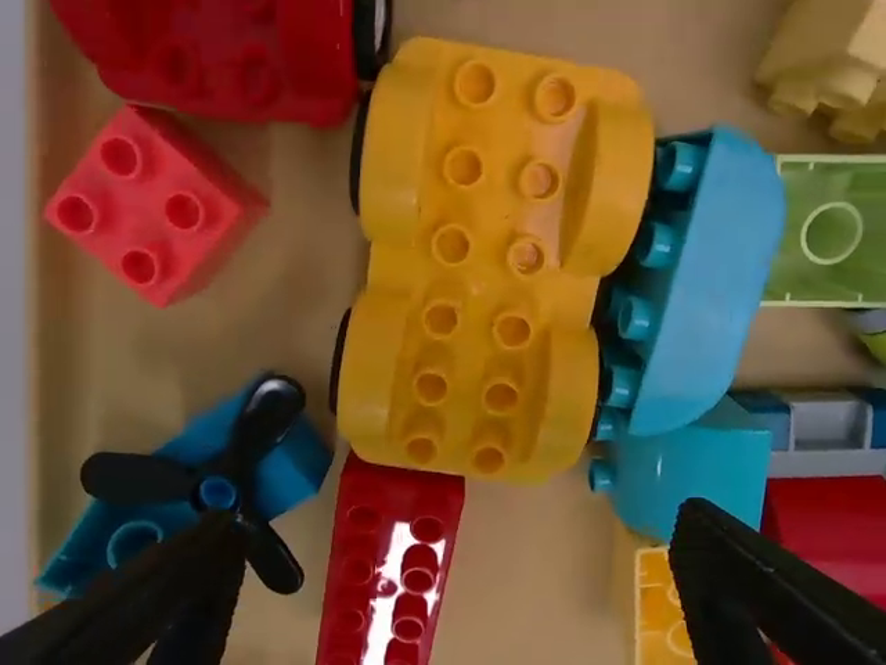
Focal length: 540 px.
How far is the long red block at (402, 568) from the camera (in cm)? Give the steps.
Physical span ≈ 3.2 cm
Edges: (330, 557), (448, 575)
Span in pixels = sqrt((448 - 330)^2 + (575 - 557)^2) = 119 px
Depth = focal length * physical span / span in pixels = 540 * 3.2 / 119 = 14.5 cm
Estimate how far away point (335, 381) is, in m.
0.123
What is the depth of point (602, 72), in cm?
10.7
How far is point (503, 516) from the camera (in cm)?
16.7
